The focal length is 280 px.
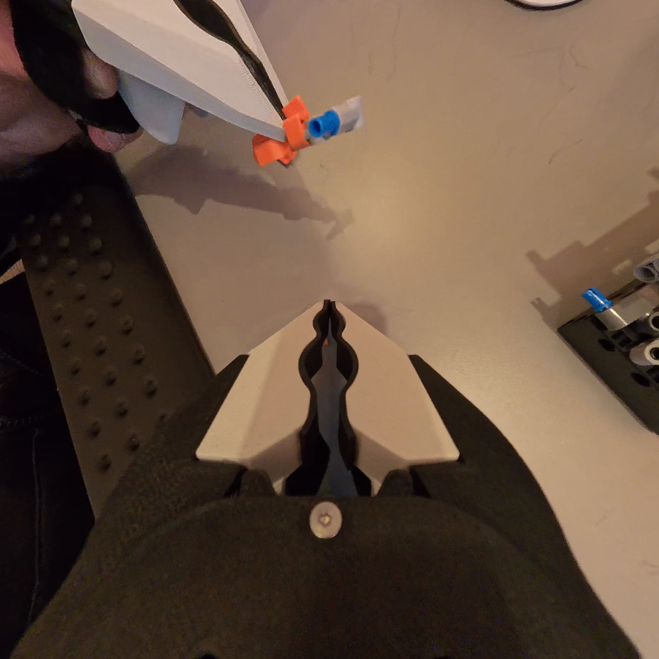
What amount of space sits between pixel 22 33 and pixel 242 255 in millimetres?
114

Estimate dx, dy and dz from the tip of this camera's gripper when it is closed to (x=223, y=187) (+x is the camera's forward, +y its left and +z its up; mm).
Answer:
(45, 76, 86)

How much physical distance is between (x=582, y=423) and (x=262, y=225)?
0.20 meters

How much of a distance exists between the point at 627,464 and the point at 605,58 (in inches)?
8.11

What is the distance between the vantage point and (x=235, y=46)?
0.10 m

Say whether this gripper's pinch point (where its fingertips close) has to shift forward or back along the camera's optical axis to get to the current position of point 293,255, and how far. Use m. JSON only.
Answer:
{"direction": "forward", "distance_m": 0.023}

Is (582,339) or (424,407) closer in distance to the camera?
(424,407)

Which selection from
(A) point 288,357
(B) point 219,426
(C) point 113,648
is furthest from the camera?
(A) point 288,357

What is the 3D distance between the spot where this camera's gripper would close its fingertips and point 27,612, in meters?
0.25

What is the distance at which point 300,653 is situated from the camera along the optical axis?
0.119 feet

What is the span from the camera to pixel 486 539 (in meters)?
0.05

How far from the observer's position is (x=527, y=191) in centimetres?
14.7

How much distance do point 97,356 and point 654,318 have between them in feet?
0.90

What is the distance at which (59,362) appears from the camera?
182mm

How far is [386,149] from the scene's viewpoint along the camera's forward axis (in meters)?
0.17

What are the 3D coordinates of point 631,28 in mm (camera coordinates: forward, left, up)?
(147, -160, 160)

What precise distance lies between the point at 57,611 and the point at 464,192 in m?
0.20

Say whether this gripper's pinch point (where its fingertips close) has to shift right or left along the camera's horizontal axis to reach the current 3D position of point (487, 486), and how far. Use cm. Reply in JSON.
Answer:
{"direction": "right", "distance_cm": 3.3}

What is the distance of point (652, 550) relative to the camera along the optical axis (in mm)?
113

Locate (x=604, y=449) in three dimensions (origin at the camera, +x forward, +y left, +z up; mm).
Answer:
(122, -121, -53)

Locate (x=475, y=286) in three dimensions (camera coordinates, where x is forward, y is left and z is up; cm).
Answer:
(14.6, -7.7, 2.3)

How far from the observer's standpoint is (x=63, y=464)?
0.19 m

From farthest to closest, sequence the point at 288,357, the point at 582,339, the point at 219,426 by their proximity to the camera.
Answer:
1. the point at 582,339
2. the point at 288,357
3. the point at 219,426

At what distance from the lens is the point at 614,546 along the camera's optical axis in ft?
0.38

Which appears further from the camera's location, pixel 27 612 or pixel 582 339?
pixel 27 612

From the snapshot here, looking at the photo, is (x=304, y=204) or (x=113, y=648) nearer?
(x=113, y=648)

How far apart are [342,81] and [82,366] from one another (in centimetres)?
25.4
